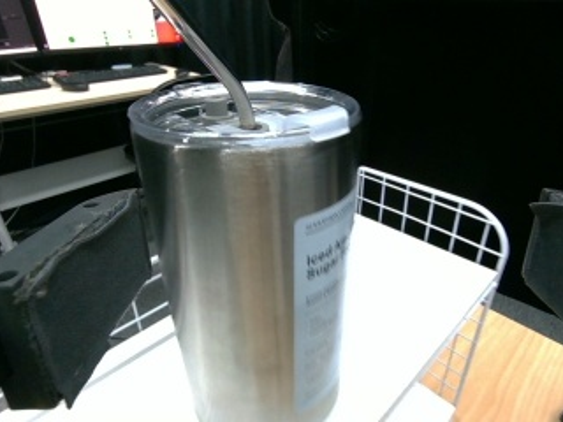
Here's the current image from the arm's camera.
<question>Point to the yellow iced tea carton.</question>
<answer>I can't see the yellow iced tea carton here.</answer>
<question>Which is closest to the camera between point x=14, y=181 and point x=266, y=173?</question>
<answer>point x=266, y=173</answer>
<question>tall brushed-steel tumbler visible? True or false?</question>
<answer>true</answer>
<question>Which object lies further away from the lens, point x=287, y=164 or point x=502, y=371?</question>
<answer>point x=502, y=371</answer>
